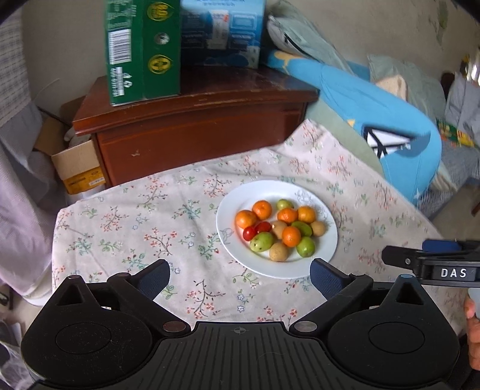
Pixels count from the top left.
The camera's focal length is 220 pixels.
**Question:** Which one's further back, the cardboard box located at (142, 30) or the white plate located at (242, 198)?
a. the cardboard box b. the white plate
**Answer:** b.

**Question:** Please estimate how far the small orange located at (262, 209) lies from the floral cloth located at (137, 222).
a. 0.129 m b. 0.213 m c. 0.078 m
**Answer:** b.

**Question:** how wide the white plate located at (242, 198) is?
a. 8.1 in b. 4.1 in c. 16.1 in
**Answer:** a.

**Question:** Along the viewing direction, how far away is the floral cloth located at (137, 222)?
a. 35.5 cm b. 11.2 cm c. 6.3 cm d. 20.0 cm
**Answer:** a.

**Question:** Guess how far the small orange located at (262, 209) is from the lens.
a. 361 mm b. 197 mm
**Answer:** a.

